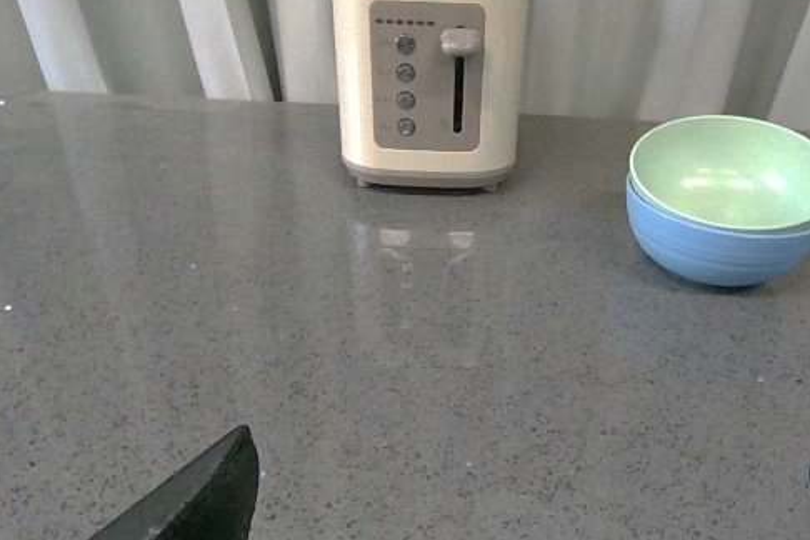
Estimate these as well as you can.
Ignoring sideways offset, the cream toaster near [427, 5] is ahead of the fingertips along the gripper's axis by 445 millimetres.
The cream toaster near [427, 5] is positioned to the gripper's left.
